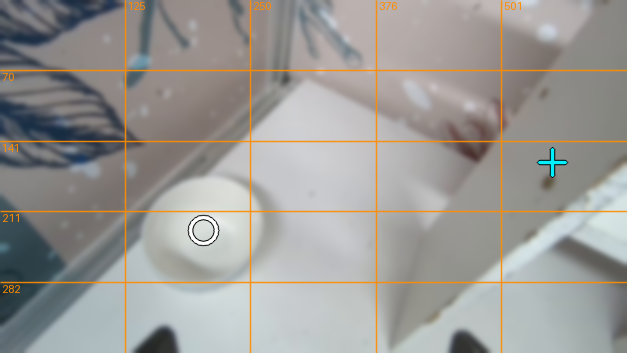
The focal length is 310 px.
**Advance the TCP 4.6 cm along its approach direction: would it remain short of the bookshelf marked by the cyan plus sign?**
yes

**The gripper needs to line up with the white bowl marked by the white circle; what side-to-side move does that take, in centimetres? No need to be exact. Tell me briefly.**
Something like 13 cm to the left.

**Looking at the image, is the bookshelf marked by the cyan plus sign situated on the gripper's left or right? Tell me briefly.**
The bookshelf marked by the cyan plus sign? right.

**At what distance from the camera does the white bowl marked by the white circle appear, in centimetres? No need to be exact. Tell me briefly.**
Looks like 37 cm.

